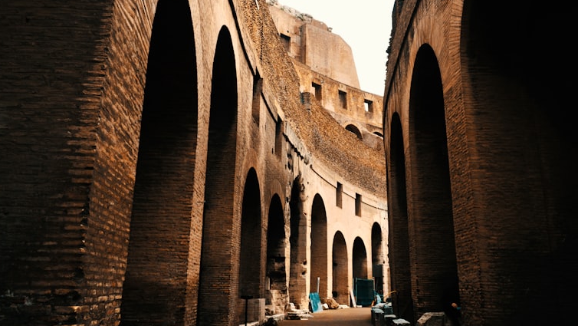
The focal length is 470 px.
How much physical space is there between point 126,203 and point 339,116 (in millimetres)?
30082

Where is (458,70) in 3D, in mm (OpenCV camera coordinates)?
(2470, -1341, 6809)

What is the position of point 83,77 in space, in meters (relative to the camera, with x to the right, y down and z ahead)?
(-1.54, -0.64, 3.57)

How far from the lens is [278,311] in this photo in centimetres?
1404

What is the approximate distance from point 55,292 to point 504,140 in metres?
5.66

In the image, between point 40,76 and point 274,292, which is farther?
point 274,292

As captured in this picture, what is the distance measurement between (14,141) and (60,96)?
46 cm

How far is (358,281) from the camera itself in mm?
22780

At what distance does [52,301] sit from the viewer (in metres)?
3.18

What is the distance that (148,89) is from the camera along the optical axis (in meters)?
6.62

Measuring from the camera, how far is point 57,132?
347 centimetres

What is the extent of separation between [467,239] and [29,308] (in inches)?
210

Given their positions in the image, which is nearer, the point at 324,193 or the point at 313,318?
the point at 313,318

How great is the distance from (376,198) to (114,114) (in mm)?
22812

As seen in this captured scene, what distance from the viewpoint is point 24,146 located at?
11.3 ft

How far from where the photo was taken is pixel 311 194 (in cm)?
1830

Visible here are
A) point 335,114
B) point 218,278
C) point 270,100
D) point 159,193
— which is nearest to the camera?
point 159,193

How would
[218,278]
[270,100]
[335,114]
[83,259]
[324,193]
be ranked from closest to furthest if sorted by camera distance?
[83,259]
[218,278]
[270,100]
[324,193]
[335,114]

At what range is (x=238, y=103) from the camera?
9.67 m

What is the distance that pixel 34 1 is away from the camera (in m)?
3.73

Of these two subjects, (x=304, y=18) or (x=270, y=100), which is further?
(x=304, y=18)

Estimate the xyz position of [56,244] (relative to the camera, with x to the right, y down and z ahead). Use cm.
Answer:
(-160, 56, 326)

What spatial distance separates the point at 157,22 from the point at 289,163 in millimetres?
9298
